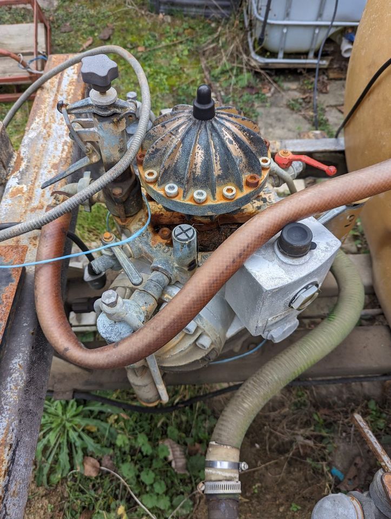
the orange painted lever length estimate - 99 mm
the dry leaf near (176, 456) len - 80 mm
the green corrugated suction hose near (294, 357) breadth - 48 mm
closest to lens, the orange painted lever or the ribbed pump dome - the ribbed pump dome
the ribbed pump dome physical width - 174 mm
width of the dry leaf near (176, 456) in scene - 35 mm
